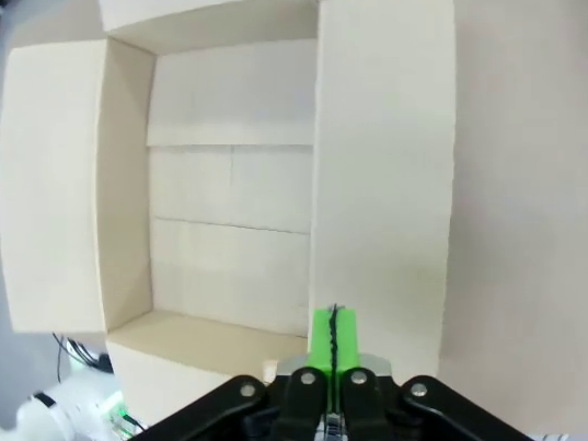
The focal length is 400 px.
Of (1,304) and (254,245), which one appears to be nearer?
(254,245)

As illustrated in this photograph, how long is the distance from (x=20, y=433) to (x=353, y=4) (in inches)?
30.41

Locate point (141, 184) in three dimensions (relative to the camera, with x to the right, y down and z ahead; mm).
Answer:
(-194, -46, 473)

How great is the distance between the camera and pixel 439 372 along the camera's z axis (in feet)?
1.31

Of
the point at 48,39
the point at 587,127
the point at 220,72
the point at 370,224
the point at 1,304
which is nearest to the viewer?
the point at 370,224

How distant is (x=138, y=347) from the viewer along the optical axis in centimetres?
40.0

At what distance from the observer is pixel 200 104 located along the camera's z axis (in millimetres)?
453

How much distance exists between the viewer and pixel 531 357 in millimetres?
361

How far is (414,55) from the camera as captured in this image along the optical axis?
0.752 ft

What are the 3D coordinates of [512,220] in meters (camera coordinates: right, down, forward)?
(0.224, 0.000, 0.358)

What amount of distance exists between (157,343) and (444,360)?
323 millimetres

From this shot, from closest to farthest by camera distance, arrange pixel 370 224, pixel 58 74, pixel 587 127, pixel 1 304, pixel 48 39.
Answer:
1. pixel 370 224
2. pixel 587 127
3. pixel 58 74
4. pixel 48 39
5. pixel 1 304

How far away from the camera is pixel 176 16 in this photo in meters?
0.35

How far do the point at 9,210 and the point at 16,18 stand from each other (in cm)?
246.2

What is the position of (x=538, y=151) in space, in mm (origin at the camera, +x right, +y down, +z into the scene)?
(248, -71, 342)

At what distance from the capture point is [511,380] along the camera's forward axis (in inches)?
14.56

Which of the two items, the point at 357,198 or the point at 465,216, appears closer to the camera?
the point at 357,198

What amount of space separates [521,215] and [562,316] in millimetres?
126

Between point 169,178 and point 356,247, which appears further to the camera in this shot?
point 169,178

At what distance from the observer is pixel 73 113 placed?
0.38m

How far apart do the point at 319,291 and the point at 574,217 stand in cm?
27.8

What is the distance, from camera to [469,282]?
379 millimetres

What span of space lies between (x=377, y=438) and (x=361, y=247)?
0.683ft
